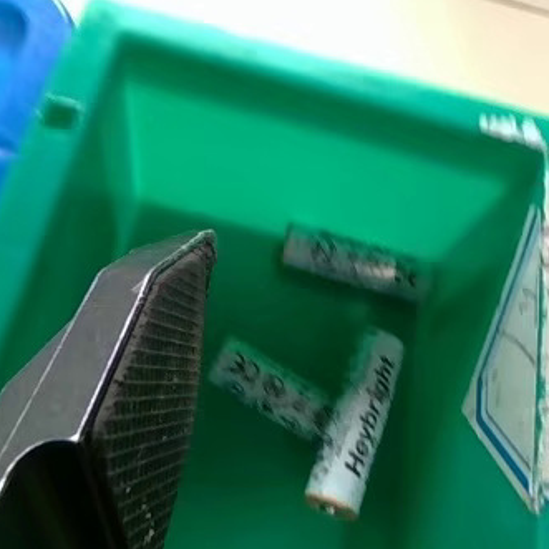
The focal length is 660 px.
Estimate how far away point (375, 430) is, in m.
0.180
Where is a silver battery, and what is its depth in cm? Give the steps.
Pixel: (374, 267)
Endpoints: (286, 243), (428, 283)
Span in the image = sqrt((428 - 286)^2 + (283 - 243)^2) = 148 px
Physical span ≈ 4.8 cm
Depth = focal length * physical span / span in the image = 660 * 4.8 / 148 = 21.4 cm
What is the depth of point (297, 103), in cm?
15.7
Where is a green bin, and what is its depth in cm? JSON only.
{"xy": [174, 126], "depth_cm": 17.2}
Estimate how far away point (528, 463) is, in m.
0.127
